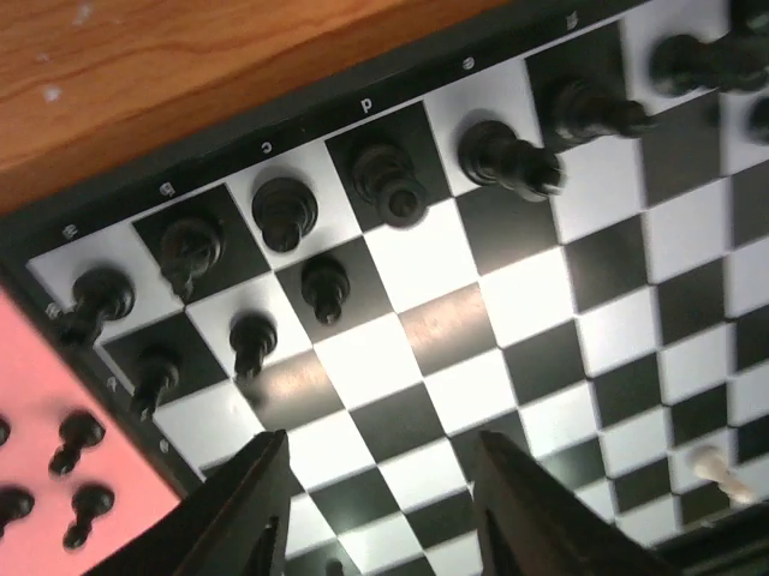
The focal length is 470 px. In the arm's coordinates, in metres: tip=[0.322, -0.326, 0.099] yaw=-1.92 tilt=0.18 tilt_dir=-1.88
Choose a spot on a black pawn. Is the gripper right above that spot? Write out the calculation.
Black pawn: at (81, 431)
Going straight down, the gripper lands at: (345, 304)
Gap right in the picture: about -0.101 m
Gap up in the picture: about -0.048 m
Picture right, in the arm's axes = (cos(yaw), sin(yaw)) = (cos(-1.92), sin(-1.92)) = (-0.342, -0.940)
Picture up, in the arm's axes = (-sin(yaw), cos(yaw)) = (0.940, -0.342)
Move = gap right * picture right + gap up * picture up = -0.101 * (-0.342, -0.940) + (-0.048) * (0.940, -0.342) = (-0.011, 0.111) m
New position = tip + move = (0.322, -0.326) + (-0.011, 0.111) = (0.311, -0.215) m
Distance to move = sqrt((-0.011)^2 + 0.111^2) = 0.112 m
Lined up (within 0.02 m)? 0.112 >= 0.02, so no
